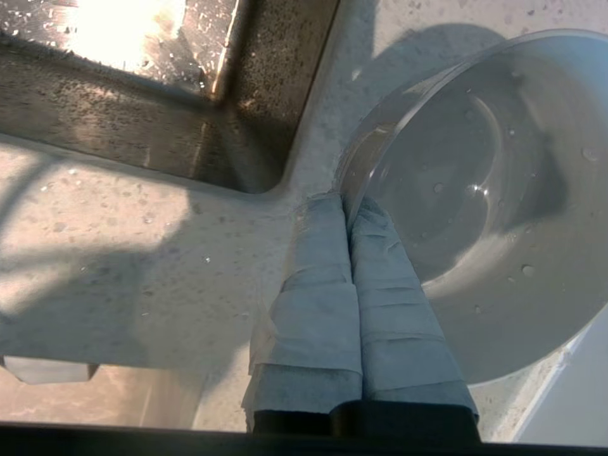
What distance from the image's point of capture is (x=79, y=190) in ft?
0.577

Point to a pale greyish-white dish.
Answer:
(530, 208)

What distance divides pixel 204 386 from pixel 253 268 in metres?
0.076

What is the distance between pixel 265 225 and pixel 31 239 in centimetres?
10.4

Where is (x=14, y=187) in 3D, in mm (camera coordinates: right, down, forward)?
(-121, -17, 169)

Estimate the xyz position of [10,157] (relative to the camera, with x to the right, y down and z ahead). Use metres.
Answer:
(-0.120, -0.029, 0.165)

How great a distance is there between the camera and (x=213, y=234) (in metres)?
0.200

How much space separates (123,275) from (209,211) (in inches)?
2.01

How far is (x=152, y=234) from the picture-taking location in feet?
0.628

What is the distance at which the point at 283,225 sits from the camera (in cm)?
21.0

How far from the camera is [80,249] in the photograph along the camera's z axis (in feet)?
0.604

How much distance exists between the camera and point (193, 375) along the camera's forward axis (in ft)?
0.739

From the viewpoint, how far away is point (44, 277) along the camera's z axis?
18.4cm

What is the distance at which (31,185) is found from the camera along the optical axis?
17.0 cm

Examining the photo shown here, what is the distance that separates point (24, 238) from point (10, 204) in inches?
0.61

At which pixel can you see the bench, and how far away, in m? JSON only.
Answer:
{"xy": [85, 266], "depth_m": 0.187}
